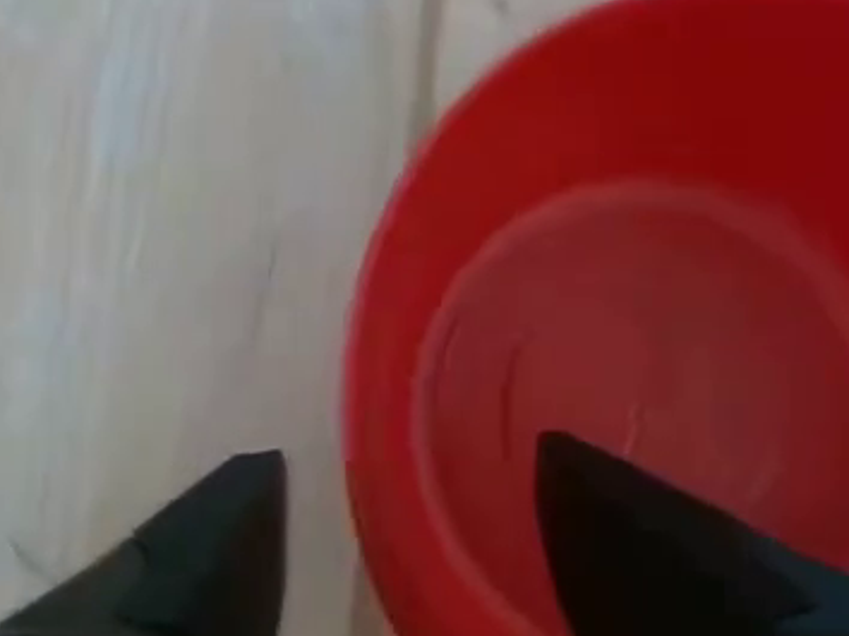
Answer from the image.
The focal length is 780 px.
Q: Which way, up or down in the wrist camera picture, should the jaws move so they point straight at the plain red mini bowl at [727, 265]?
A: Going by the hand-eye camera, the hand must shift toward the plain red mini bowl at [727, 265] up.
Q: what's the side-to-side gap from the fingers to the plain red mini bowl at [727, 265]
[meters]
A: The lateral offset of the plain red mini bowl at [727, 265] from the gripper fingertips is 0.062 m right.
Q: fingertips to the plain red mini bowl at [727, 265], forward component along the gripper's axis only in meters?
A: Only counting the approach direction, the plain red mini bowl at [727, 265] is forward of the fingertip plane by 0.041 m.
